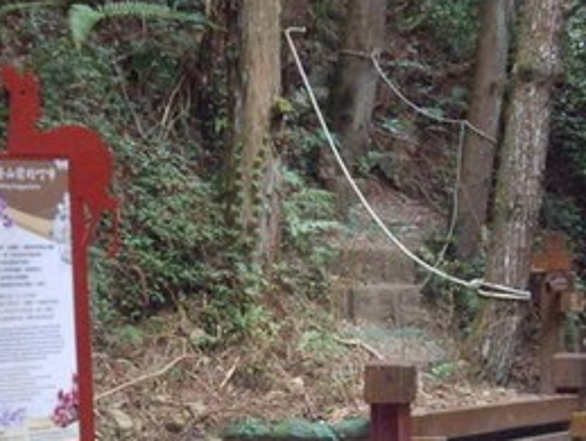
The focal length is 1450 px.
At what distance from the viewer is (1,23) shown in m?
10.9

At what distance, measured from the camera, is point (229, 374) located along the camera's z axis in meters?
9.08

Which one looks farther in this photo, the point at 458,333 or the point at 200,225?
the point at 458,333

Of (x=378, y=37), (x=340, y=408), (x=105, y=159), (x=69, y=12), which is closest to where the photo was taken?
(x=105, y=159)

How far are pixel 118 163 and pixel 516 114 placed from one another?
3.36m

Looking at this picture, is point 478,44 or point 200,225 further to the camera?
point 478,44

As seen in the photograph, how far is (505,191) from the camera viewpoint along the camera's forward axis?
1157 centimetres

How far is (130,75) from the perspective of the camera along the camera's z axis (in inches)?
457

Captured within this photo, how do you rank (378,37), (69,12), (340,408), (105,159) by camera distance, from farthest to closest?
(378,37), (69,12), (340,408), (105,159)

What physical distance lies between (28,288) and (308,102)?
7266mm

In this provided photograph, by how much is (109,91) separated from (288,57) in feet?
9.05

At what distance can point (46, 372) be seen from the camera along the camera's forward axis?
5951 millimetres

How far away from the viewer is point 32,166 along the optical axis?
6.03m

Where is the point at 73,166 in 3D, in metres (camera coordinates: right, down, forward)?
(-0.95, -0.23, 6.31)

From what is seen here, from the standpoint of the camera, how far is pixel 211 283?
9688mm

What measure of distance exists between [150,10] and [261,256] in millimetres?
2225

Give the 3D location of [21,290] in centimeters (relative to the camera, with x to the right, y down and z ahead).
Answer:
(-111, 29, 593)

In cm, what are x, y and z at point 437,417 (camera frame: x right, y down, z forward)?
(82, 111, 813)

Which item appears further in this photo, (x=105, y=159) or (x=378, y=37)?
(x=378, y=37)

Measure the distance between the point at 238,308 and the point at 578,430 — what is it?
2412 millimetres

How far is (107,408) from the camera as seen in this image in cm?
819

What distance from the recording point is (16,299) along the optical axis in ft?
19.4

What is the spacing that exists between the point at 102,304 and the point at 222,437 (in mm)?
1461
